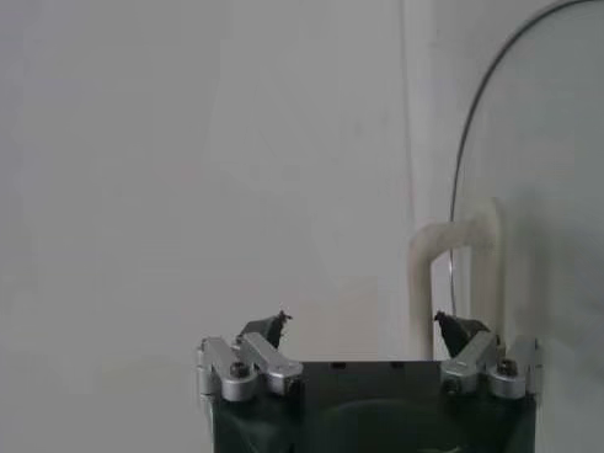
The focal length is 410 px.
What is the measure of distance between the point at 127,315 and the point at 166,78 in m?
0.304

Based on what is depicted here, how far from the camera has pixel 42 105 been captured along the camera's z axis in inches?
20.78

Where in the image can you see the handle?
[421, 277]

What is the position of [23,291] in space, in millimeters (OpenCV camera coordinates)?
(-338, 79, 524)

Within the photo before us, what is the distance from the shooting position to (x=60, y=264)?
52.6cm

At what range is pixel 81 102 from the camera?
20.91 inches

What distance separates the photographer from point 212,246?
53.4cm

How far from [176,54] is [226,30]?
71 mm

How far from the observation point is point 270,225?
0.535m

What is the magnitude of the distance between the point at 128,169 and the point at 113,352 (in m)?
0.231

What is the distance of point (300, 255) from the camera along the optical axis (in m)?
0.537

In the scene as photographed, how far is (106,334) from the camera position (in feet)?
1.737

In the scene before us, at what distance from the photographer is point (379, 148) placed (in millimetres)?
533

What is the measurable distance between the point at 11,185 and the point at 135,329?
0.229 metres

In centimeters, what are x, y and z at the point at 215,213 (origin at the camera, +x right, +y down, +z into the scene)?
(-10.9, -1.6, 53.3)
